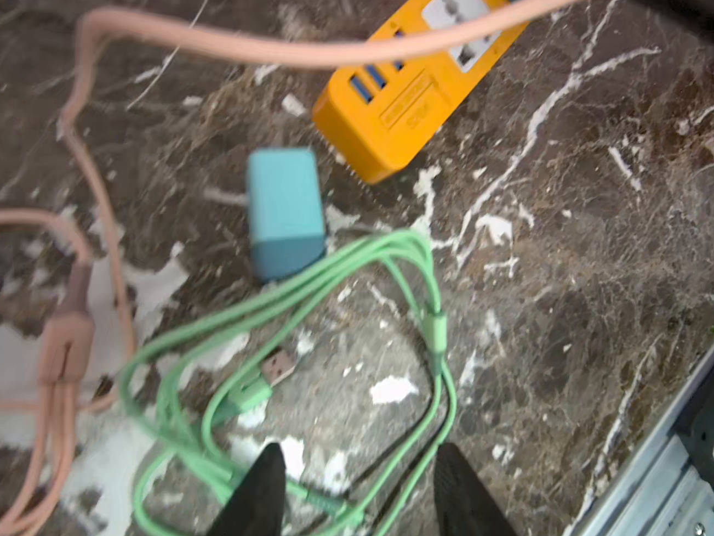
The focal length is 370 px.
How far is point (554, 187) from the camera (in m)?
0.24
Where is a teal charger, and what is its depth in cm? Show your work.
Location: (286, 218)
Edges: (249, 216), (322, 211)
Size in the image = √((322 - 249)² + (216 - 211)²) = 73 px
Actual size ≈ 2.7 cm
Depth = focal length × actual size / size in the image = 370 × 2.7 / 73 = 13.7 cm
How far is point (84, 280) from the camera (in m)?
0.15
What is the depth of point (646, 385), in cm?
26.1
